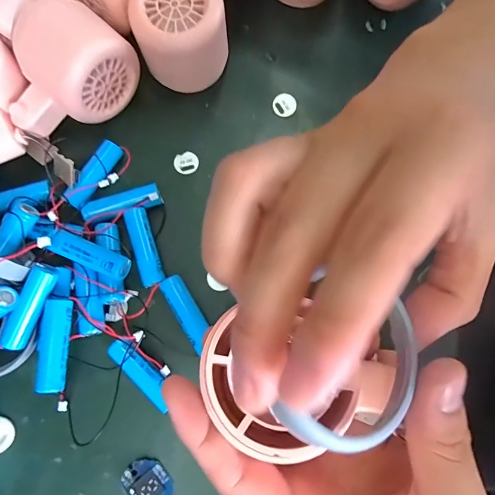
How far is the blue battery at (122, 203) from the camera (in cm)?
23.5
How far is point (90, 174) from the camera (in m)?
0.231
